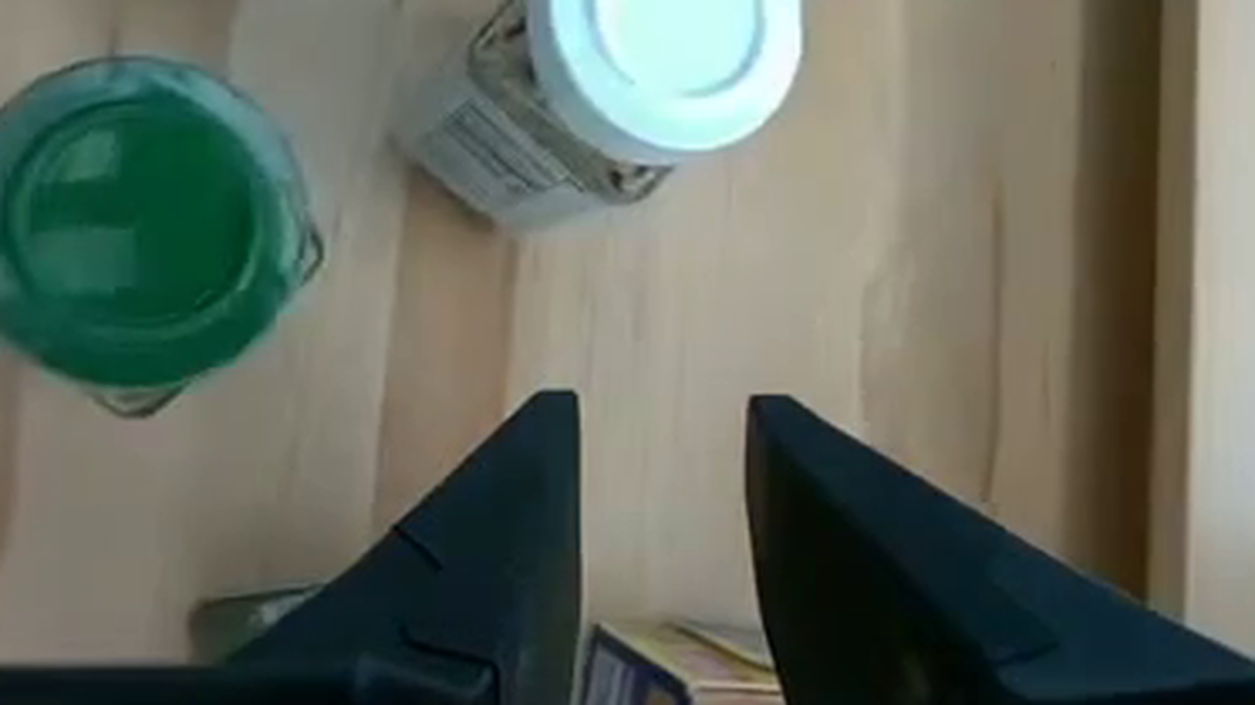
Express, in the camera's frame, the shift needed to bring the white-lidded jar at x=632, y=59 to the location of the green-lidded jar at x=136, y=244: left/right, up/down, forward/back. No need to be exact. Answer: left: 7cm, down: 3cm and back: 3cm
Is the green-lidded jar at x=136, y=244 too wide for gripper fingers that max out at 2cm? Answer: yep
